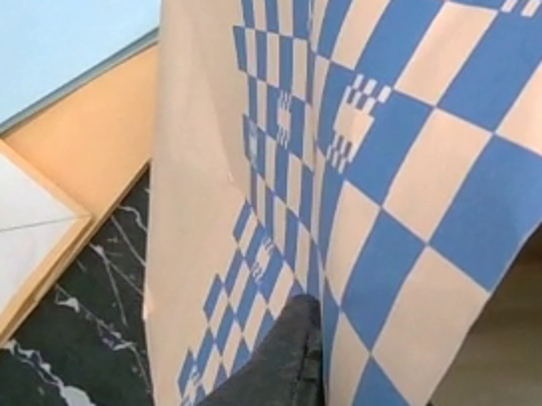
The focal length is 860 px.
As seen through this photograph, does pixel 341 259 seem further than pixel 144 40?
No

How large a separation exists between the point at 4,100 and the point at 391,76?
397mm

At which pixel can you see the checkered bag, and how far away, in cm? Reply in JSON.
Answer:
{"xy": [389, 66], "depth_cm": 10.9}

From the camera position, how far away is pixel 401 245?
93 millimetres

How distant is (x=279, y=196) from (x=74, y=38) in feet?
1.11

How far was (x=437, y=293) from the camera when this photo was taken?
8.6cm

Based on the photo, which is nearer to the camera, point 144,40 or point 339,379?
point 339,379

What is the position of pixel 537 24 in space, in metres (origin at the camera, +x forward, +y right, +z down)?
(0.087, 0.027, -0.018)

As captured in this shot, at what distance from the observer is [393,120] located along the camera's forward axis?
10.3cm

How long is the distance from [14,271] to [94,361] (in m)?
0.06

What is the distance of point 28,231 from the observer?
1.514 feet

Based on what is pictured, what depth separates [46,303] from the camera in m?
0.46

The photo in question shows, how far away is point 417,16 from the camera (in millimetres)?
107

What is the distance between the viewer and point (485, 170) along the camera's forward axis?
86 mm

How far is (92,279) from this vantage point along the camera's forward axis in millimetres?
461

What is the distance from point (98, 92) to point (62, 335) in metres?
0.13

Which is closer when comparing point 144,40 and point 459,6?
point 459,6

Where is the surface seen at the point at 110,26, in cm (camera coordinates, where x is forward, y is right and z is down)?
(46.9, -8.4, -9.4)
